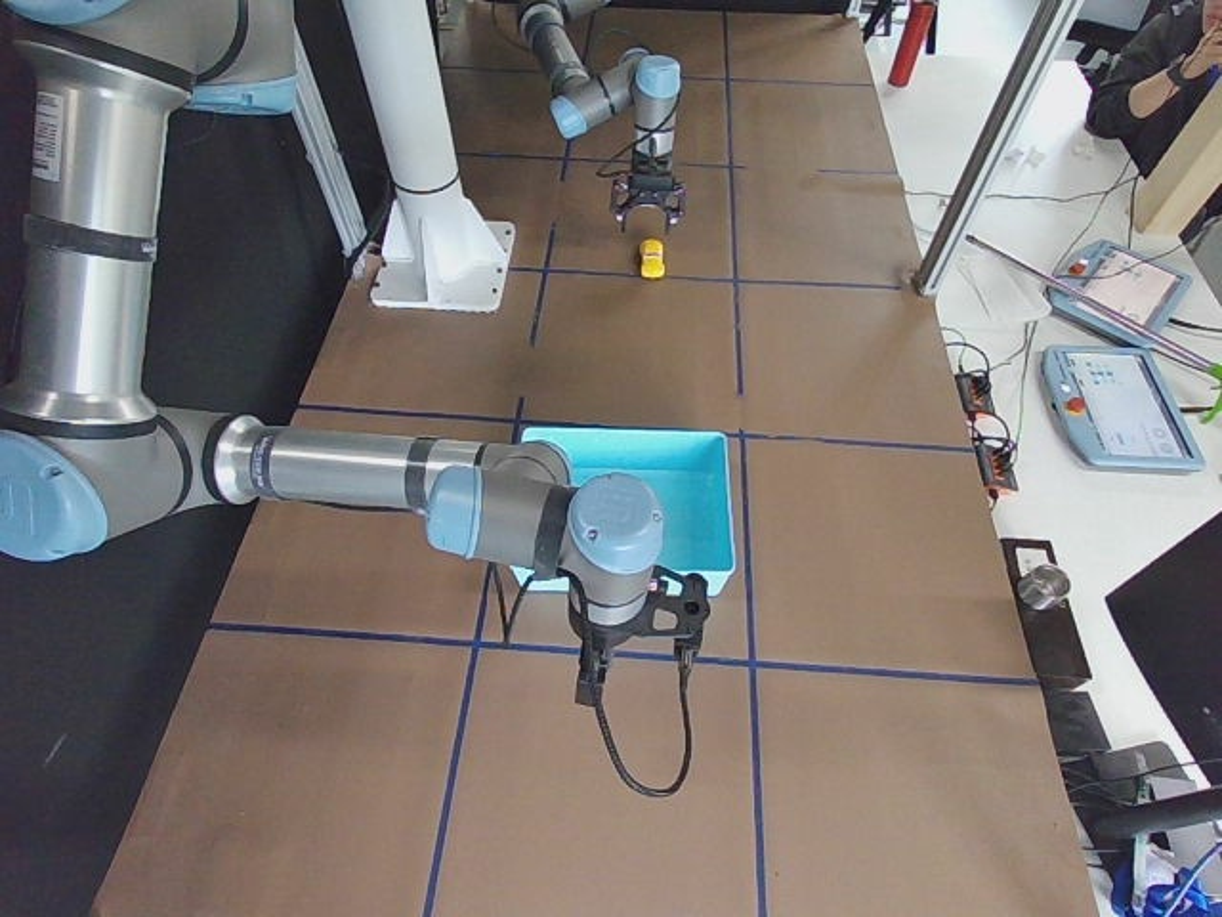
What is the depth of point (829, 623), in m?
1.042
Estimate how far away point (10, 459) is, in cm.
56.0
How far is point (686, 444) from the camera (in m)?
1.141
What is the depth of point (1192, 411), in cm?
138.5
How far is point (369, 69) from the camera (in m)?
1.107
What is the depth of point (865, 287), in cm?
145.5
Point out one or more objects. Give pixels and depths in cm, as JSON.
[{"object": "yellow beetle toy car", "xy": [652, 249], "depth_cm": 147.4}, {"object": "aluminium frame post", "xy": [1051, 29], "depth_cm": 101.7}, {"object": "silver metal rod", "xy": [1098, 304], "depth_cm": 150.0}, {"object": "black monitor corner", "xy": [1171, 610], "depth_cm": 89.9}, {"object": "red fire extinguisher", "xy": [902, 71], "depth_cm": 209.0}, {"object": "silver metal cup", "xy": [1039, 587], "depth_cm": 108.3}]
